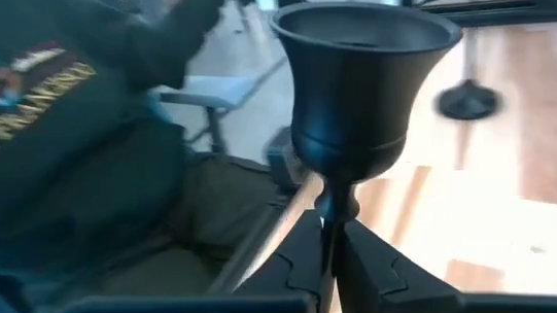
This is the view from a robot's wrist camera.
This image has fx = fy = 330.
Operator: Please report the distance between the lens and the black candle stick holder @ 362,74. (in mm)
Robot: About 66 mm from the camera.
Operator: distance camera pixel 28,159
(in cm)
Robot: Maybe 44.8 cm.
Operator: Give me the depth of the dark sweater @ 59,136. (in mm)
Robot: It's roughly 472 mm from the lens.
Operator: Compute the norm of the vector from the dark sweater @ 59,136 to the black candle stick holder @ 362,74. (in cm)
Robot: It comes to 51.4 cm.
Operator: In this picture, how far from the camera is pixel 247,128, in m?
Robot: I'd estimate 2.058 m.
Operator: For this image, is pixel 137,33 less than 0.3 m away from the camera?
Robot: no
